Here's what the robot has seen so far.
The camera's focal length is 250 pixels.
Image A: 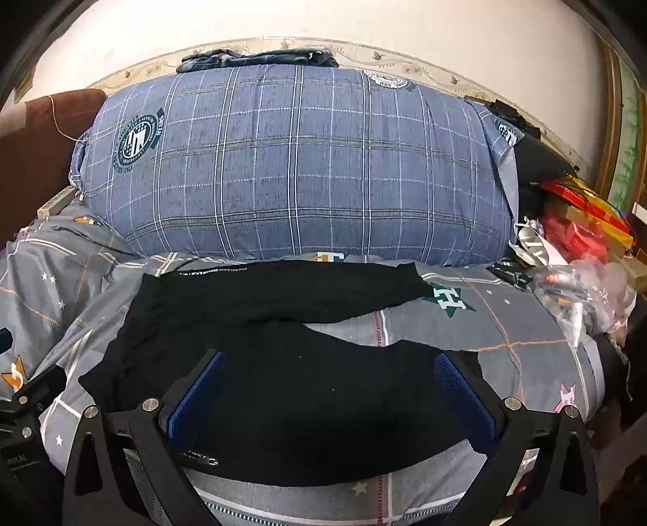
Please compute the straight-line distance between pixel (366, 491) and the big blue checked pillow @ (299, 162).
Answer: 55.5 cm
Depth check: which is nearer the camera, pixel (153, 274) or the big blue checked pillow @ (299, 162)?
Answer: pixel (153, 274)
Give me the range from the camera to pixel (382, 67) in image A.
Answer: 59.0 cm
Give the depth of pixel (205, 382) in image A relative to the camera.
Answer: 8.6 cm
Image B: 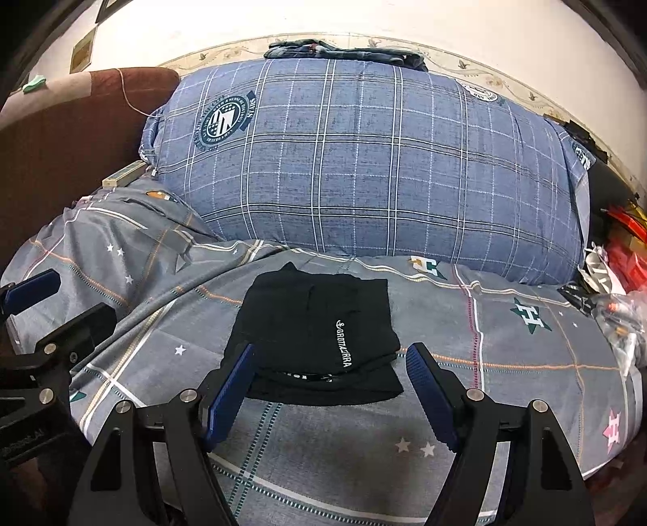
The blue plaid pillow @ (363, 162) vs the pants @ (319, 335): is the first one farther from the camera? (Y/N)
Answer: Y
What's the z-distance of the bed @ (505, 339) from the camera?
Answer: 31.9 cm
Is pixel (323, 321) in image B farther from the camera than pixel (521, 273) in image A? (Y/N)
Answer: N
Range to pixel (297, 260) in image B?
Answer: 48.2 cm
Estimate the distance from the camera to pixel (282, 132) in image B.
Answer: 45.9 cm
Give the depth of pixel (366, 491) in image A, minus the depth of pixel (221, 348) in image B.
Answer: -10.8 cm
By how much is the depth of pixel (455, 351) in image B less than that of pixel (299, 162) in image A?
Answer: 17.4 cm
